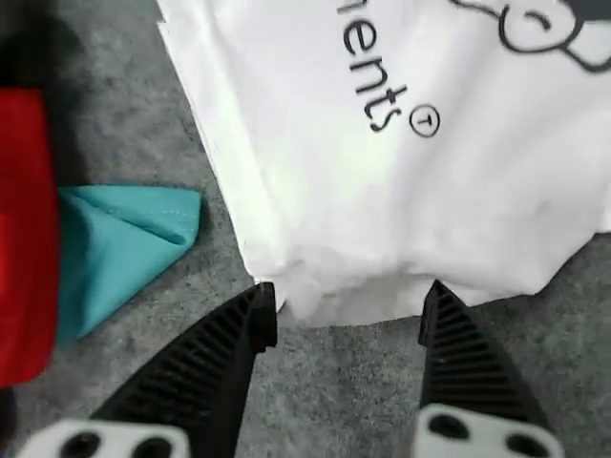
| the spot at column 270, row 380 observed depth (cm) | 18.0 |
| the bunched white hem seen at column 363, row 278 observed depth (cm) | 15.4 |
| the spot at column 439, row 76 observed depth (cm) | 16.2 |
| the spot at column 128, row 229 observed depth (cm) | 17.0 |
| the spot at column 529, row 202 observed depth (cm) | 15.5 |
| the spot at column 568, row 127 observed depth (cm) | 15.6 |
